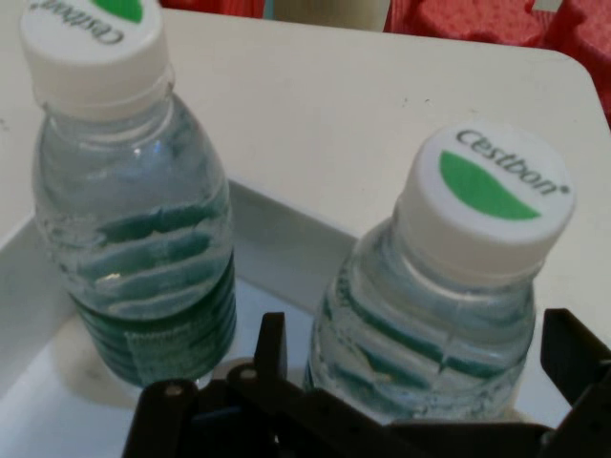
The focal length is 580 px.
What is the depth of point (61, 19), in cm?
12.9
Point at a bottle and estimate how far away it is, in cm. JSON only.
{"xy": [425, 320], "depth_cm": 13.8}
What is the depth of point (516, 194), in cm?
11.2
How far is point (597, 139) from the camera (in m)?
0.41
